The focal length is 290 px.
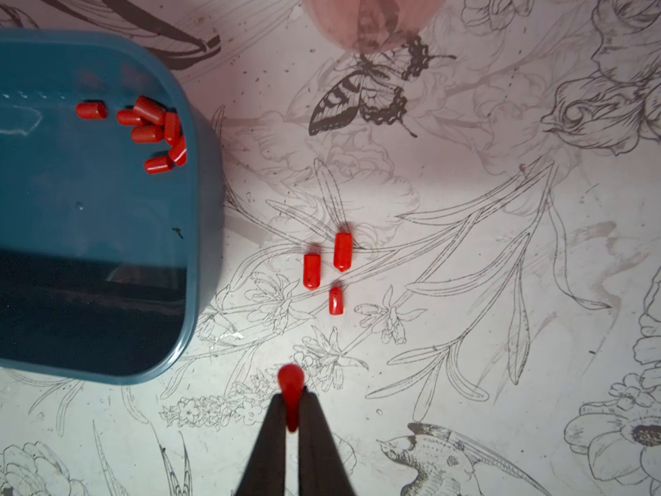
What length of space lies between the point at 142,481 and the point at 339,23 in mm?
363

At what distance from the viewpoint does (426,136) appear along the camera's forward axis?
0.619 feet

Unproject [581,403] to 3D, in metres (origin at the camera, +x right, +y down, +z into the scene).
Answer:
(0.165, 0.097, 0.220)

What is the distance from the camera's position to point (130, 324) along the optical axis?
0.187 m

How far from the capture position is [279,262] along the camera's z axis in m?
0.202

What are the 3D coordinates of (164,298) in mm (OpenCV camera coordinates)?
(-123, 35, 202)

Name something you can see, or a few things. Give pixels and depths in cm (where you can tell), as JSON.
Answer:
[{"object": "storage box", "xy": [21, 350], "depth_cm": 15.0}, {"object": "clear pink bottle", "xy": [370, 17]}]

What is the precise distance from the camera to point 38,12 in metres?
0.173

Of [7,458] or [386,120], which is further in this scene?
[7,458]

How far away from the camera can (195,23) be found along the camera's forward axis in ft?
0.578

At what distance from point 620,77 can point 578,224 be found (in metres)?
0.078

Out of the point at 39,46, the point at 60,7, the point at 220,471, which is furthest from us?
the point at 220,471

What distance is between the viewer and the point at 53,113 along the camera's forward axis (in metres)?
0.181

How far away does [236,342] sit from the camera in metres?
0.212

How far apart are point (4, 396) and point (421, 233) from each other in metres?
0.371

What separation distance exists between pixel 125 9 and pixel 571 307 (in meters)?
0.341

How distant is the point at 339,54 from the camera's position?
0.180m

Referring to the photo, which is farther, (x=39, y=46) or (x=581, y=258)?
(x=581, y=258)
